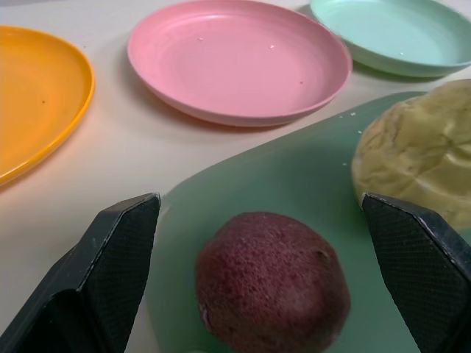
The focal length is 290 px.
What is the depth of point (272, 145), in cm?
21.4
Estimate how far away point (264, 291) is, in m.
0.094
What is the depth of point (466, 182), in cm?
12.8
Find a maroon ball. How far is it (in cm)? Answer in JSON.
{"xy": [272, 283], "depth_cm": 9.6}
